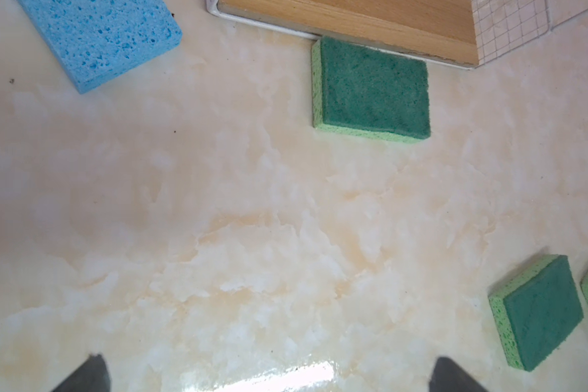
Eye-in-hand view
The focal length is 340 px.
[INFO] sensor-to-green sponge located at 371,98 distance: 29 centimetres
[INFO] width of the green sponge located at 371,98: 7 centimetres
